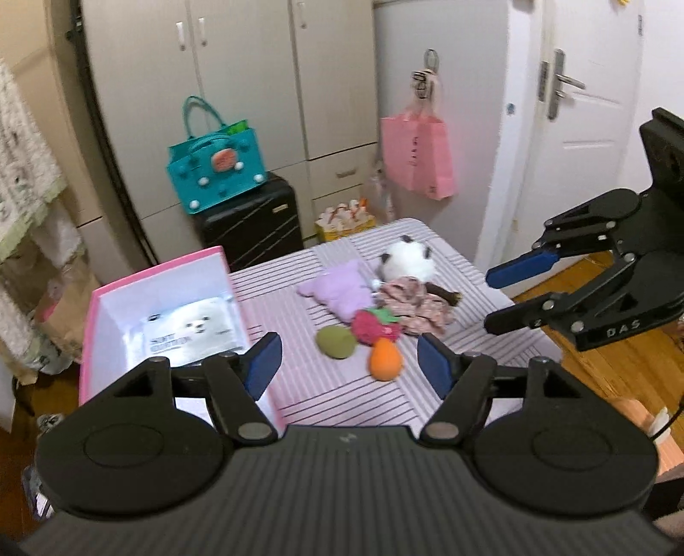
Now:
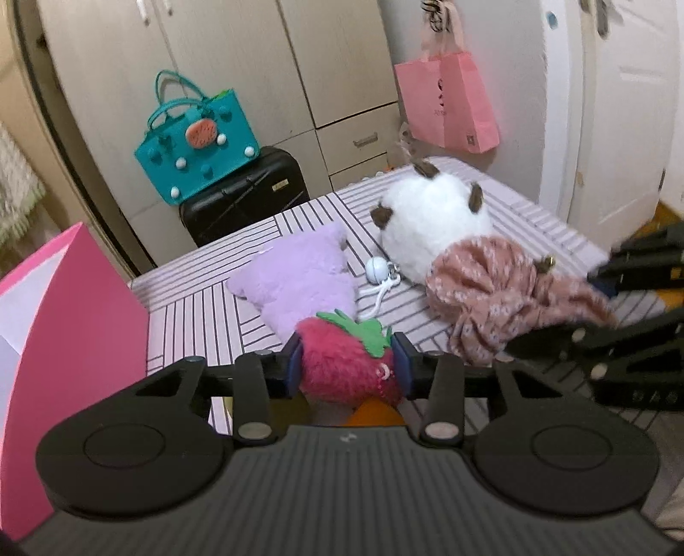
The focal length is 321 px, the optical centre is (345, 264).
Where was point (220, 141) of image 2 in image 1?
[237, 168]
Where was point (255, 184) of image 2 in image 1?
[261, 206]
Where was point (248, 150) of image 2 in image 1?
[258, 177]
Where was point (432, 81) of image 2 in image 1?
[409, 136]
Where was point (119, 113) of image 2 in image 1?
[147, 125]
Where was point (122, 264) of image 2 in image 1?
[124, 256]
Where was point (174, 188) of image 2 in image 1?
[195, 201]
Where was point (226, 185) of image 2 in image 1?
[238, 204]
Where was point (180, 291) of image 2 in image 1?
[260, 289]
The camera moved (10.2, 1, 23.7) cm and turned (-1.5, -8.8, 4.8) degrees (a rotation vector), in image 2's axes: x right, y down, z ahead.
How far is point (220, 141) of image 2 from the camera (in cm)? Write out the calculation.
Same point in image 1: (237, 168)
Lens distortion: too large to triangulate
Depth by eye ≈ 73.4 cm
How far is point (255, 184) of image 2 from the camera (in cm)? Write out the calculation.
Same point in image 1: (261, 206)
Lens distortion: small
Corrected for the turn = (261, 206) rotated by (1.5, 8.8, -4.8) degrees = (307, 204)
Disparity in x = 307 - 255 = 52 px
Pixels from centre = 307 - 345 = -38 px
Depth = (focal length * move right - pixels from centre * move ahead) / disparity = (321 * 10.2 - (-38) * 23.7) / 52 = (3274.2 - (-900.6)) / 52 = 4174.8 / 52 = 80.3 cm
